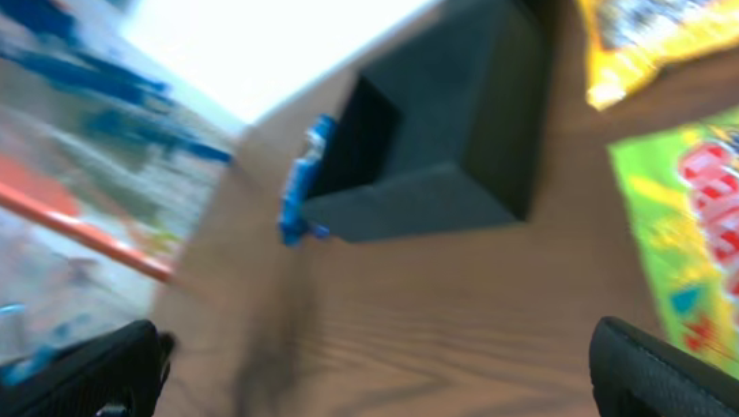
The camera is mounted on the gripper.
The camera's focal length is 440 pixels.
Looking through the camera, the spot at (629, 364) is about 82 mm away.
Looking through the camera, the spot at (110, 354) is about 79 mm away.
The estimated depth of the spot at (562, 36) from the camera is 380 mm.
